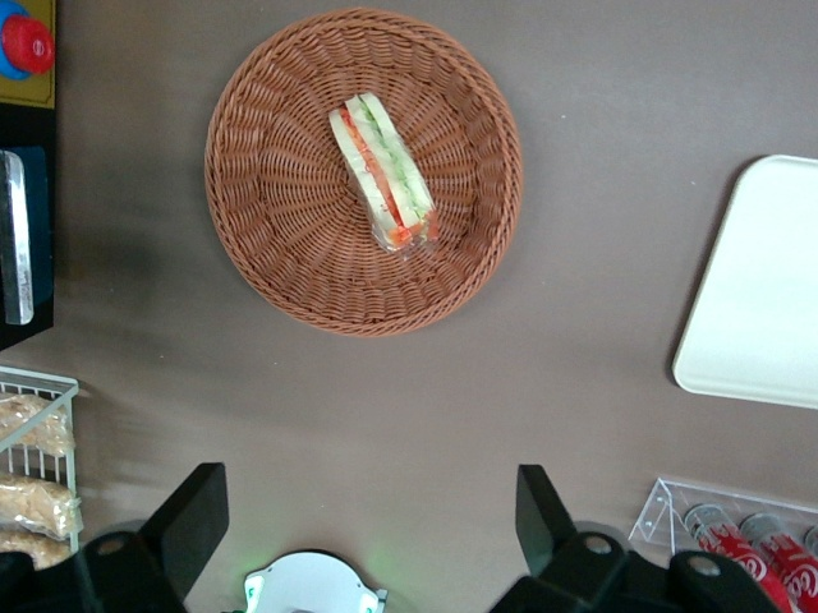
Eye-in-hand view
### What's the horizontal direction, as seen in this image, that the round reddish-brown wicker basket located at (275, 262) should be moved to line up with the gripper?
right

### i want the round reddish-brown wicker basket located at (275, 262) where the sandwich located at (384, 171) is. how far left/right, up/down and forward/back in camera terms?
right: 11.8 cm, then up: 6.5 cm, then back: 10.1 cm

